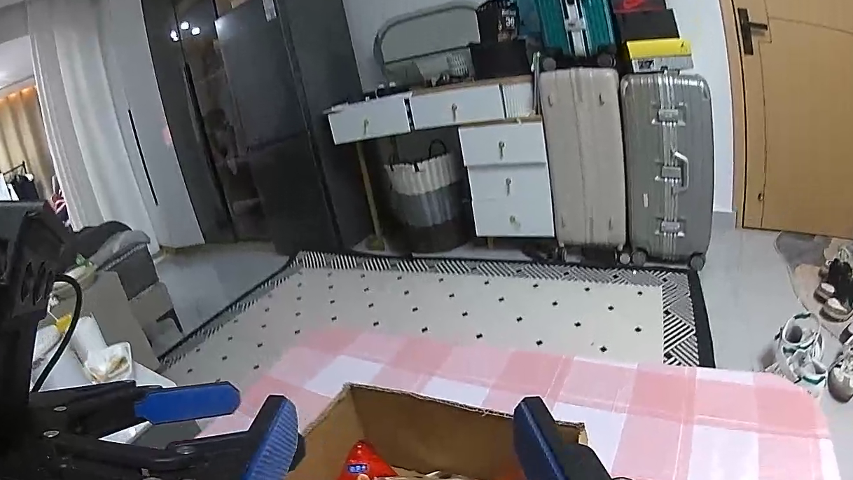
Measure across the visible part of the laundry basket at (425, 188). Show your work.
Real span ≈ 50.0 cm
Opposite edges: (422, 160), (437, 251)
Apparent span = √((437 - 422)² + (251 - 160)²) = 92 px
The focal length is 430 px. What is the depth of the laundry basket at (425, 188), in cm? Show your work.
Depth = focal length · real span / apparent span = 430 · 50.0 / 92 = 233.7 cm
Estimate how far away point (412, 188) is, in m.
2.184
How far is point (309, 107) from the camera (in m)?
2.277
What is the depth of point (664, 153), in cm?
145.5
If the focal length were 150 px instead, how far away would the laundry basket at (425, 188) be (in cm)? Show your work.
Depth = focal length · real span / apparent span = 150 · 50.0 / 92 = 81.5 cm
